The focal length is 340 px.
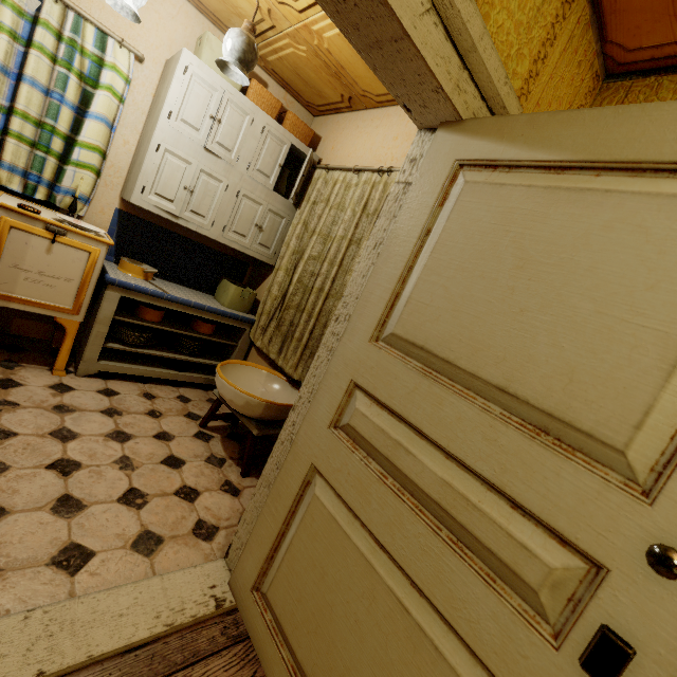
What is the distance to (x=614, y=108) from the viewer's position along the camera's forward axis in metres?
0.85

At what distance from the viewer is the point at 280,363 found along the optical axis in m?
2.85

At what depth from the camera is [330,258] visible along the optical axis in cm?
270

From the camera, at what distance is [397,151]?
8.46 ft

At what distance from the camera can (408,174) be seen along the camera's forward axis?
1327 mm

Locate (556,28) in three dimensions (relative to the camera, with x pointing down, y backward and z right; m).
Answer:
(-1.22, -1.33, 0.86)

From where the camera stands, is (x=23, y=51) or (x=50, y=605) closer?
(x=50, y=605)

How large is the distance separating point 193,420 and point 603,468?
2.63 meters

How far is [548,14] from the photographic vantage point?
4.17 feet

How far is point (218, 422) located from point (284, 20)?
9.84ft

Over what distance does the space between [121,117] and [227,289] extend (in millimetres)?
1516

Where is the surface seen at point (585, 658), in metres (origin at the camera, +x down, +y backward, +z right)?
(0.63, -0.67, 0.49)

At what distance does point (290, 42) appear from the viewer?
254 centimetres

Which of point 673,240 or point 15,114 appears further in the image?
point 15,114

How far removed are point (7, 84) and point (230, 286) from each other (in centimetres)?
191

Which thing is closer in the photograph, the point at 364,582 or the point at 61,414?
the point at 364,582

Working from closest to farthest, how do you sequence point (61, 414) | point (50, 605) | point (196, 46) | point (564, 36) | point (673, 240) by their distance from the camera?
point (673, 240)
point (50, 605)
point (564, 36)
point (61, 414)
point (196, 46)

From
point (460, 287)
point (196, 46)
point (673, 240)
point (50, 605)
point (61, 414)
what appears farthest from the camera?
point (196, 46)

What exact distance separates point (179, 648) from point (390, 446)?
1.09m

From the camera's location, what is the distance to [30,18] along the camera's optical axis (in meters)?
2.16

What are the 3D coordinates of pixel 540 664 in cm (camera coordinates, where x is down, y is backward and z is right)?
(70, -73, 43)

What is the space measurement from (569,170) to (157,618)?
79.4 inches

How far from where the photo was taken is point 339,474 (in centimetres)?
121
